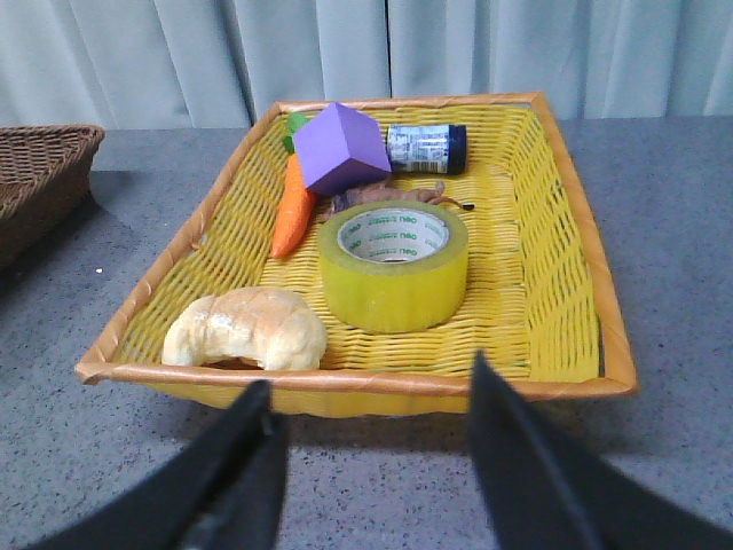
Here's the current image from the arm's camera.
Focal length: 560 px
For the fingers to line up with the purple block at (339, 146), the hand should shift 1.0 inches left.
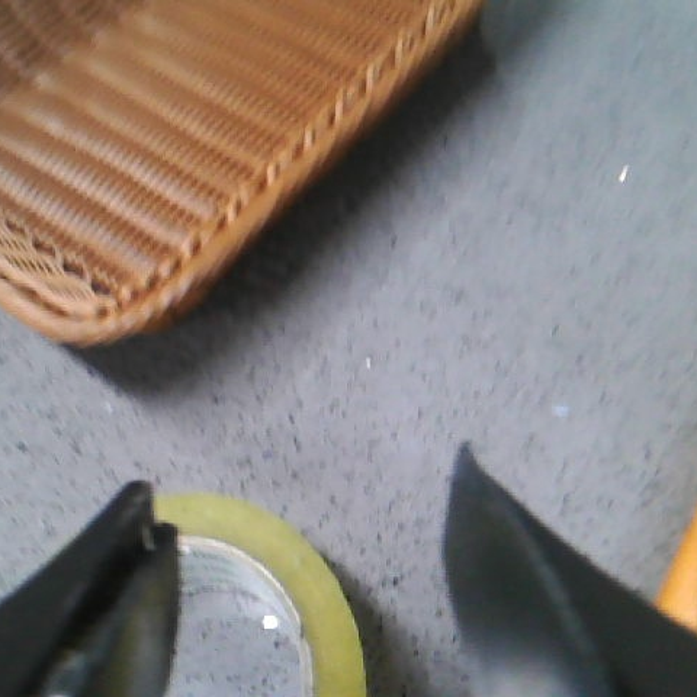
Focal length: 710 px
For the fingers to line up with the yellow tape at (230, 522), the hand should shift 0.9 inches left.
